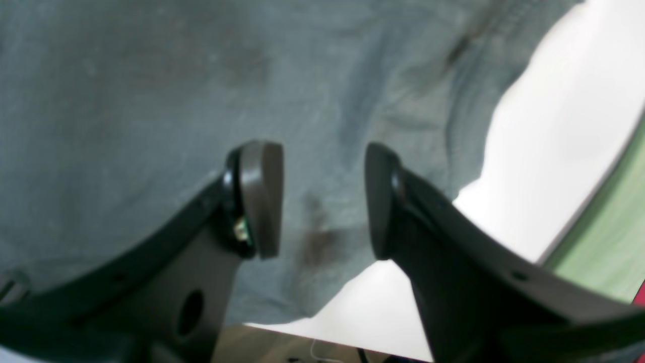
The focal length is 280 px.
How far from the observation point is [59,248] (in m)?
0.136

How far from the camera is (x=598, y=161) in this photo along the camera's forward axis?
21.4cm

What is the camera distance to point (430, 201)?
75mm

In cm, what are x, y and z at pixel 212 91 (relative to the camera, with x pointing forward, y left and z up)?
(12.8, 5.1, 4.2)

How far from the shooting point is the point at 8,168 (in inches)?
4.70

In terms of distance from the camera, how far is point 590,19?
171 millimetres

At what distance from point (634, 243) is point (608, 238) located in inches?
1.51

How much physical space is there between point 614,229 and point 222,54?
1.139 feet

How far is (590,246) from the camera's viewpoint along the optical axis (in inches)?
9.73

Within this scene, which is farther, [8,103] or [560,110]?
[560,110]

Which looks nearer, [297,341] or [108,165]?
[108,165]

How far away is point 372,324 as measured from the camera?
0.233m

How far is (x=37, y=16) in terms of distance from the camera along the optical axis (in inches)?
4.34

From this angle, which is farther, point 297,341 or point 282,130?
point 297,341

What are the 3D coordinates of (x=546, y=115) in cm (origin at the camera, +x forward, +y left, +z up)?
(19.0, -15.5, 4.6)

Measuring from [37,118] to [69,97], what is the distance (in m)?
0.017

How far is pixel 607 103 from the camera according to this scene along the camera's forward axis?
196 millimetres

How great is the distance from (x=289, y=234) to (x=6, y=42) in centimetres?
14.5

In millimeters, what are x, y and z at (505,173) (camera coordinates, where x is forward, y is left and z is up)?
(202, -134, 6)

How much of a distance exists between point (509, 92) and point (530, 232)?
0.404ft

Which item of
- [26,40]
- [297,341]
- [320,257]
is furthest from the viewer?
[297,341]

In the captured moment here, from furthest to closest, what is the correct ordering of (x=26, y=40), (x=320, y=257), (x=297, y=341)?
(x=297, y=341), (x=320, y=257), (x=26, y=40)

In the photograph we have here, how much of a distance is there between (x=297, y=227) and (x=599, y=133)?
0.775 ft
